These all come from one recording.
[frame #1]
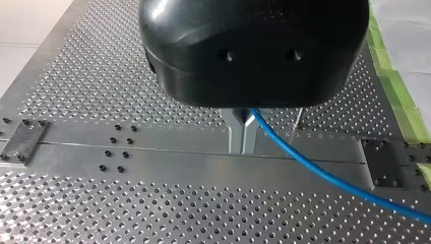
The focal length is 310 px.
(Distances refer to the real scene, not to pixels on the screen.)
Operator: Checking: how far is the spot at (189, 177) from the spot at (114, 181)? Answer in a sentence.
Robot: I'd say 12.2 centimetres.
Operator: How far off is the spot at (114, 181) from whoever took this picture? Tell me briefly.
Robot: Close to 50.3 centimetres.
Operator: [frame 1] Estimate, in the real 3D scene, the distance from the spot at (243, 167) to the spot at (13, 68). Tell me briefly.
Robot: About 171.3 centimetres.
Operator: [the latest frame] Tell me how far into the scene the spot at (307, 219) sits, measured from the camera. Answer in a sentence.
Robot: The depth is 46.6 centimetres.
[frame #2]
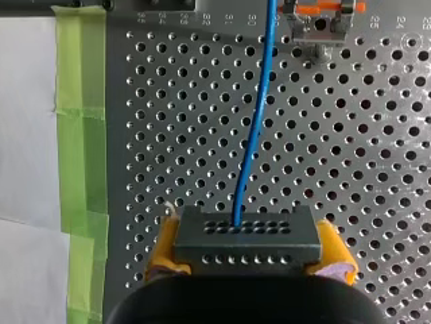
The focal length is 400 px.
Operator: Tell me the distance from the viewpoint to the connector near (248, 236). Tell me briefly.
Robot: Roughly 11.8 centimetres.
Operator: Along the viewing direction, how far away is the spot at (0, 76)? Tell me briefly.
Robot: Approximately 41.3 centimetres.
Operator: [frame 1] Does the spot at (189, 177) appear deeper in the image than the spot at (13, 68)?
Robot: No.
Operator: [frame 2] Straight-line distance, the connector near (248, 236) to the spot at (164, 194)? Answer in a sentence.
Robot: I get 27.6 centimetres.
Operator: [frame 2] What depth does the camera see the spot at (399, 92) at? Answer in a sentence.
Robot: It's roughly 32.5 centimetres from the lens.
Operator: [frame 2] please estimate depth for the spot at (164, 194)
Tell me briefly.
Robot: 38.8 centimetres or so.
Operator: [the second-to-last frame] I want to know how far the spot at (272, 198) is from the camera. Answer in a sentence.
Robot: I'd say 48.7 centimetres.
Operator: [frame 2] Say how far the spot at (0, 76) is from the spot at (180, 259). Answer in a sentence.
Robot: It comes to 37.3 centimetres.
